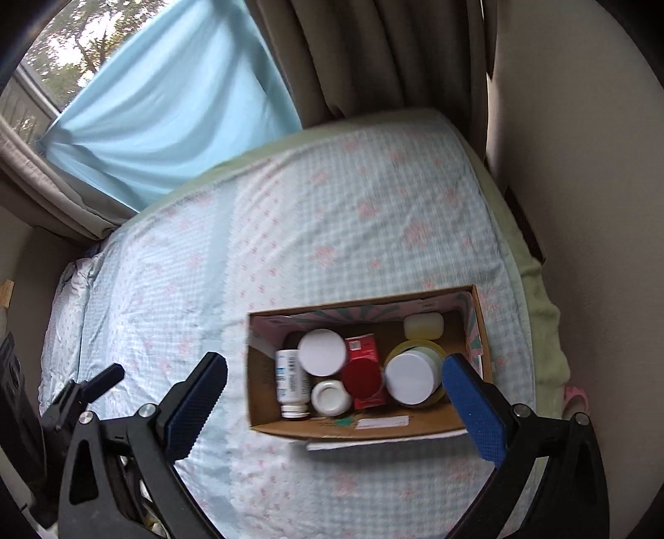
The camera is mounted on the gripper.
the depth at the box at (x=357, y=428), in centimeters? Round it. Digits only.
28
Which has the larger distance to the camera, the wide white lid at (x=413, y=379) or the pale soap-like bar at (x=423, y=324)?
pale soap-like bar
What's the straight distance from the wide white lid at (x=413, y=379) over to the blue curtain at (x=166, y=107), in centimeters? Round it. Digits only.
112
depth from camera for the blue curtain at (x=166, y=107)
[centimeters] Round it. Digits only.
63
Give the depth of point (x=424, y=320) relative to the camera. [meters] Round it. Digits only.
0.34
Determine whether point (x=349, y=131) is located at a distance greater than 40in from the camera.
no
